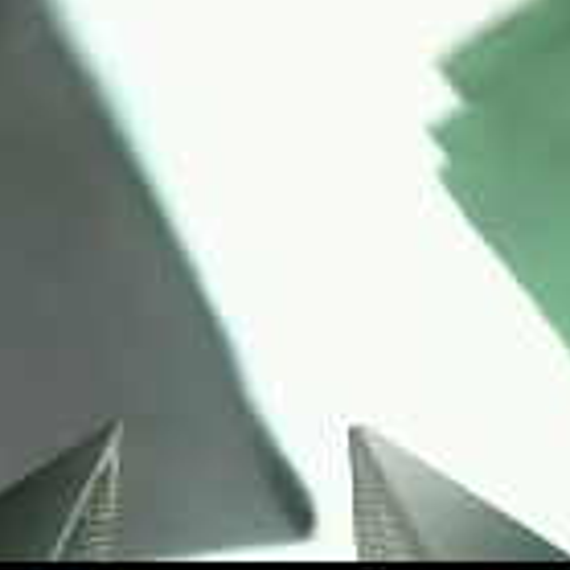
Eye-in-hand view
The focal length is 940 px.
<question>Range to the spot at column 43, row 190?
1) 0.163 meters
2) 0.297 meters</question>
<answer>2</answer>
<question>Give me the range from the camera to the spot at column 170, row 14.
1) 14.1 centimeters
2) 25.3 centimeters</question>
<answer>2</answer>
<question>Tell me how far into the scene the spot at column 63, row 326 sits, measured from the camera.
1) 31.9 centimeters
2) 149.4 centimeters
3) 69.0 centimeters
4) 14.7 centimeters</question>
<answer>1</answer>
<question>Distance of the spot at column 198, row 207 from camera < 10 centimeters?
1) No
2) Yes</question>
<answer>1</answer>
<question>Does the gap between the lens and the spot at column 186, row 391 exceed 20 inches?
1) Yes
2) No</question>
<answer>2</answer>
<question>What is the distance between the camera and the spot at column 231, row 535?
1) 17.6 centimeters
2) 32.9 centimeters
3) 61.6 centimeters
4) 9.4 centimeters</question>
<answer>2</answer>
